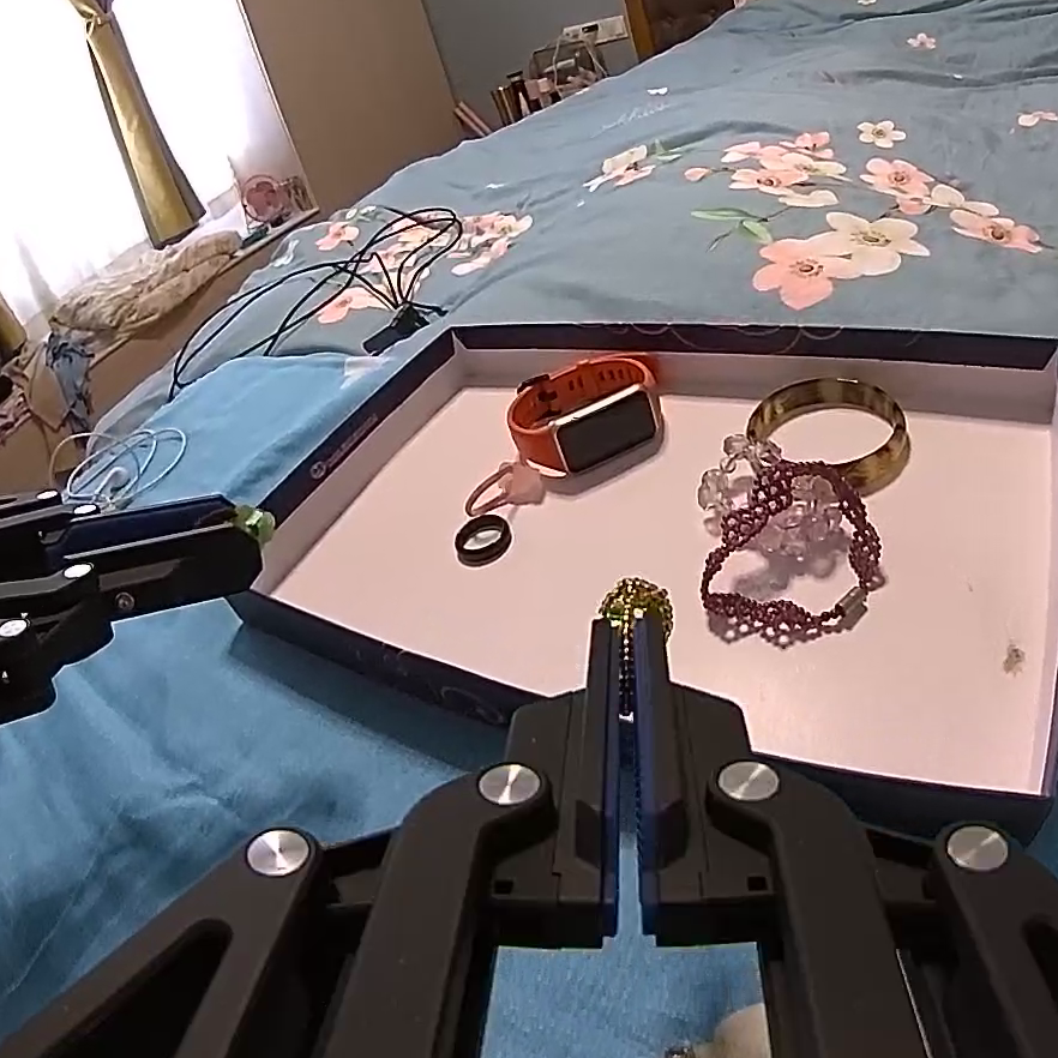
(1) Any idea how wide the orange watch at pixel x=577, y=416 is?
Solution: 6.2cm.
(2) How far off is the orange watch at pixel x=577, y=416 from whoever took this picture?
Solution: 28.9cm.
